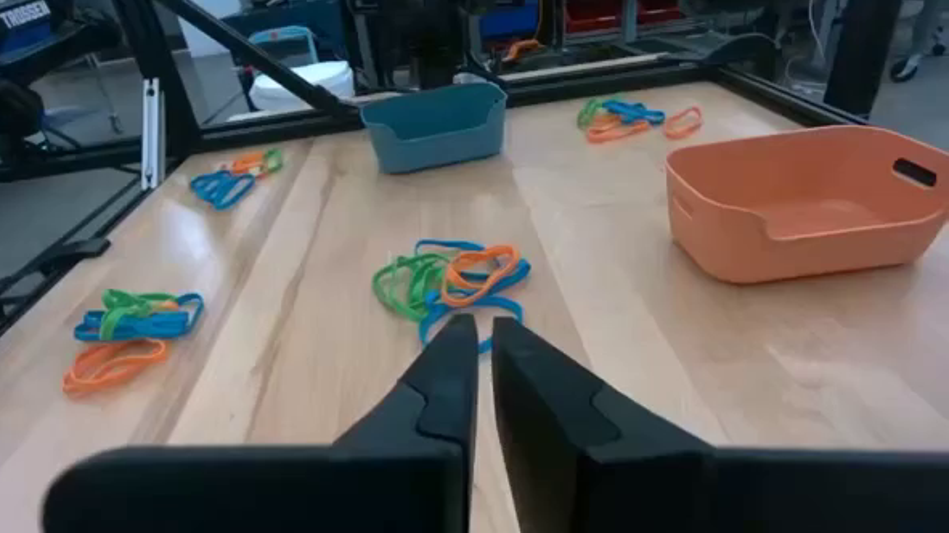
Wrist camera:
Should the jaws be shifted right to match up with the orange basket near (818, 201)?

Yes

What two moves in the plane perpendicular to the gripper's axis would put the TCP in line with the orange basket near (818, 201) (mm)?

270 to the right, 47 down

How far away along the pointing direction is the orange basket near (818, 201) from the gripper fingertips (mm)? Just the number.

273

